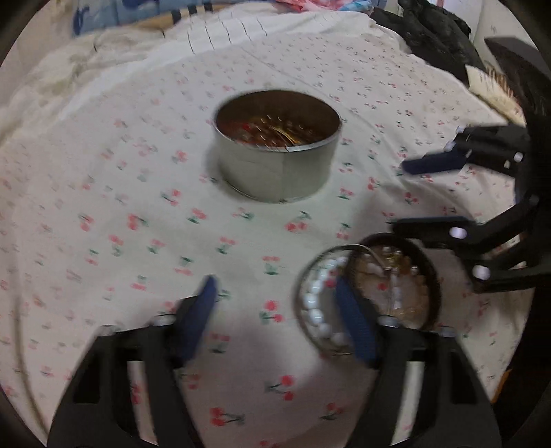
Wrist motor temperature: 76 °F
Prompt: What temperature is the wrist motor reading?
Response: 76 °F

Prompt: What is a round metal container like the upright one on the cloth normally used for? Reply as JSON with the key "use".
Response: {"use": "holding or storing small items"}

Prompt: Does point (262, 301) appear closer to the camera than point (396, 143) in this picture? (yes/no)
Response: Yes.

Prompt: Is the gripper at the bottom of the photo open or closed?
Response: It's open

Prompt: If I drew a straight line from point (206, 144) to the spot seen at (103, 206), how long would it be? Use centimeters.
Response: Approximately 11.6 cm.

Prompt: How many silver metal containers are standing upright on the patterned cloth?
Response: There is one silver metal container standing upright on the cloth.

